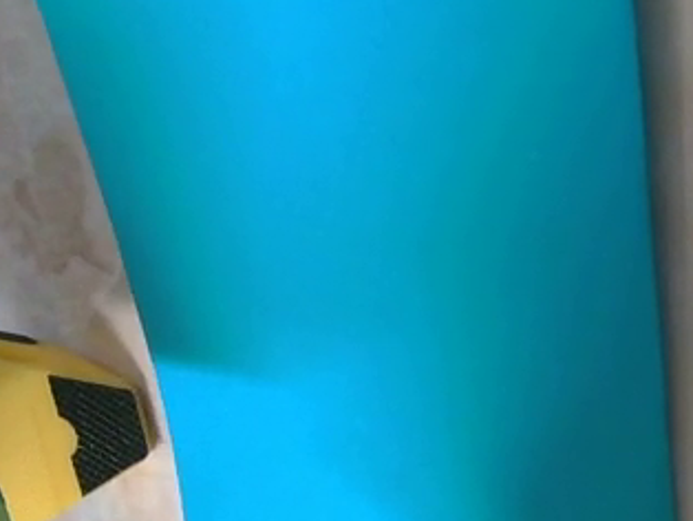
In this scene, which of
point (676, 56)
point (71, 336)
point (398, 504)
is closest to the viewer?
point (676, 56)

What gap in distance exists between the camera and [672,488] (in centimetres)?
7.7

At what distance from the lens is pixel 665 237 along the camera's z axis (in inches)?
2.89

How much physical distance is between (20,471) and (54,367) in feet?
0.07

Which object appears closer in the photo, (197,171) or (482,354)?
(482,354)

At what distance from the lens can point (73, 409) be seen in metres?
0.17

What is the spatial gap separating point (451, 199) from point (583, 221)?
0.63 inches

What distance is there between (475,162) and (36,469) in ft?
0.39

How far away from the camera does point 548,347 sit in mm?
83

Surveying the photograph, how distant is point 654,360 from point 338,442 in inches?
1.93

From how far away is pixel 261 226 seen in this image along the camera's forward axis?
0.379 ft

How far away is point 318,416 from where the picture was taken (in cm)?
11.4

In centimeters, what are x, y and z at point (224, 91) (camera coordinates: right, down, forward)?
(-1.5, -2.1, 11.5)

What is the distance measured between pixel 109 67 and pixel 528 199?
0.259 feet

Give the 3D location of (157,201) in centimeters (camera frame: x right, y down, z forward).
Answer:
(-2.7, -0.8, 13.6)

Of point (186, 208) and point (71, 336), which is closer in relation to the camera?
point (186, 208)

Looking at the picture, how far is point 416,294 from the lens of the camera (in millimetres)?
96

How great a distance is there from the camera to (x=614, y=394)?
0.257 feet

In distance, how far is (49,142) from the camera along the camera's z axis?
180 mm

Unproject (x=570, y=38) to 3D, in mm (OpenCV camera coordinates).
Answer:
(19, -19, 75)

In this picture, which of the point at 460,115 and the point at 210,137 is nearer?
the point at 460,115

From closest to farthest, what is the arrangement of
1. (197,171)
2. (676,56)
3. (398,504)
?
1. (676,56)
2. (398,504)
3. (197,171)
